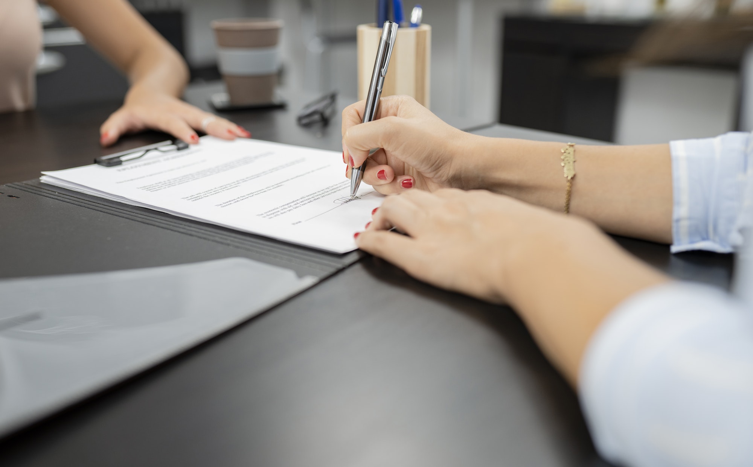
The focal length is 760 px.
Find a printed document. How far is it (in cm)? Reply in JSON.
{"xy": [238, 190], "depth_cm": 60.8}
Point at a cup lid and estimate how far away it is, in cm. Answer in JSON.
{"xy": [246, 24], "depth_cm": 84.4}
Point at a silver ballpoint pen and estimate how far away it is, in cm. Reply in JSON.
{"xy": [375, 90], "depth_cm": 60.6}
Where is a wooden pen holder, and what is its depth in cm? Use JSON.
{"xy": [400, 62], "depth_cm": 76.0}
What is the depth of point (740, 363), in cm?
35.0
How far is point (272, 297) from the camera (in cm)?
46.0
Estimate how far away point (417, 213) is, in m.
0.516
